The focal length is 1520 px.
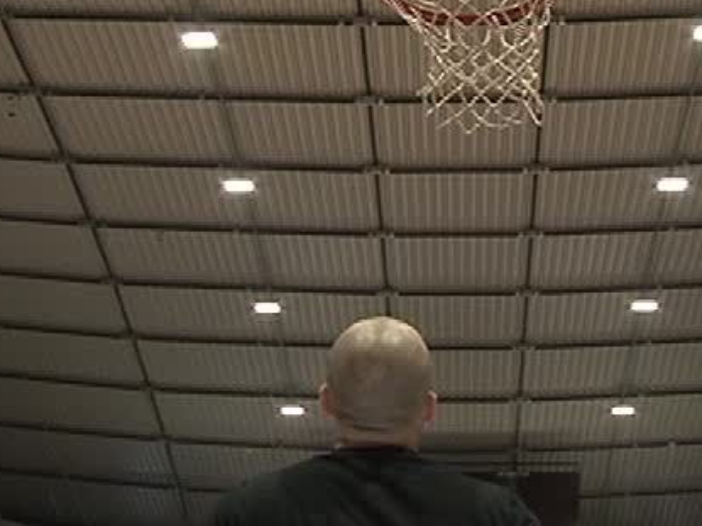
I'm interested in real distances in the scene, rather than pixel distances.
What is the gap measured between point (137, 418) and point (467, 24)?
14765 millimetres

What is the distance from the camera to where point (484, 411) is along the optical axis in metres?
27.5

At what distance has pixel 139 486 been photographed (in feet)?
102

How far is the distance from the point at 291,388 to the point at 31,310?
16.3 ft

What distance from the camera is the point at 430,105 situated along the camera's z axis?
18773mm

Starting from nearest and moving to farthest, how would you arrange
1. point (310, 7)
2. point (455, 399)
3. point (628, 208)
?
1. point (310, 7)
2. point (628, 208)
3. point (455, 399)

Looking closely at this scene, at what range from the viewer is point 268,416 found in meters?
28.2

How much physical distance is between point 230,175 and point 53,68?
321 centimetres

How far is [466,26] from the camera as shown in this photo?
15437 mm

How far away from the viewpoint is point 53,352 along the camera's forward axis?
26116 mm

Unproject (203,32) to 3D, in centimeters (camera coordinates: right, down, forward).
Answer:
(-175, -273, 1800)

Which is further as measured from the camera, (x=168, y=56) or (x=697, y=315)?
(x=697, y=315)

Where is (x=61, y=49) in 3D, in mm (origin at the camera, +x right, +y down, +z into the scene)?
(-3531, -2607, 18603)

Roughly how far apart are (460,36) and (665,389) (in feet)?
40.8

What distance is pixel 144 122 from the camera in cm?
2012

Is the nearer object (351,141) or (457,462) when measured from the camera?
(351,141)

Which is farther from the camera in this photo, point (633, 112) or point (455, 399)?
point (455, 399)

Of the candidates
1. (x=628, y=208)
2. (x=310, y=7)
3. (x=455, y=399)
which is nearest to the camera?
(x=310, y=7)

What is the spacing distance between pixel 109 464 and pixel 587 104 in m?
14.7

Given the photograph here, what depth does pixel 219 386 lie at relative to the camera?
27057mm

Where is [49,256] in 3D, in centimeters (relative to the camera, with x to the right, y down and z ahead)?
(-460, -11, 2341)

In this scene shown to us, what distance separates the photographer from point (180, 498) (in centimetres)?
3124

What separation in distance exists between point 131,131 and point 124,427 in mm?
9608
